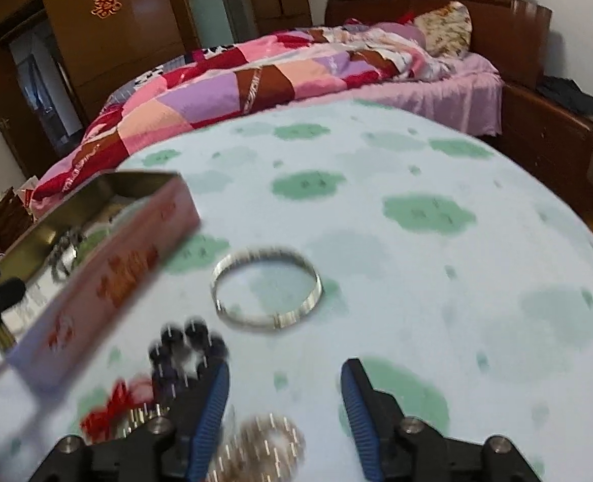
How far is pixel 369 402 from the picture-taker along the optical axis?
84 mm

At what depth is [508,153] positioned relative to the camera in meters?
1.24

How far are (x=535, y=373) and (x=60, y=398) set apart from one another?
28.4cm

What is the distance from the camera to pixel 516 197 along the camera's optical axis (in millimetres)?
211

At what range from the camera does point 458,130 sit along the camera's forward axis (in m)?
1.15

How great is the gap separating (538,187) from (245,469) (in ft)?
1.03

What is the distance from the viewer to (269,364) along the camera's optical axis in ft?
0.50

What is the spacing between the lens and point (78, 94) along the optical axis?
2.37m

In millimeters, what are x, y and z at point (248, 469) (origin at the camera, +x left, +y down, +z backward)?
(20, 97, -107)

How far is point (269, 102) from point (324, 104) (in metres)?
0.59

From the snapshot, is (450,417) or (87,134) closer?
(450,417)

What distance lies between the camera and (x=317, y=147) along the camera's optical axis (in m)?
0.32

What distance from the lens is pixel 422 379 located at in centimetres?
12.9

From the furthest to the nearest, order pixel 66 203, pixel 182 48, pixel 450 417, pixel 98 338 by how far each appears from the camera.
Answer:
pixel 182 48 > pixel 66 203 > pixel 98 338 > pixel 450 417

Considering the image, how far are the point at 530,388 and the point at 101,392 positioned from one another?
24.0 cm

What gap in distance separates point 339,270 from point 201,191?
17.9 cm

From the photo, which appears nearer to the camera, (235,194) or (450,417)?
(450,417)

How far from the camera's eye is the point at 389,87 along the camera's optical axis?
1028 millimetres

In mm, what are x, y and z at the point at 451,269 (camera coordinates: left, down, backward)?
(-96, 15, -176)

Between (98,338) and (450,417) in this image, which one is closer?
(450,417)

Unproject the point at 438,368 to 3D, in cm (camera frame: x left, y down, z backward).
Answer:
(-7.0, 5.9, -13.1)

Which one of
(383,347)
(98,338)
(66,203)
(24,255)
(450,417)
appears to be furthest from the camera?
(66,203)

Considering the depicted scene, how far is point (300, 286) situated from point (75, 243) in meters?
0.22
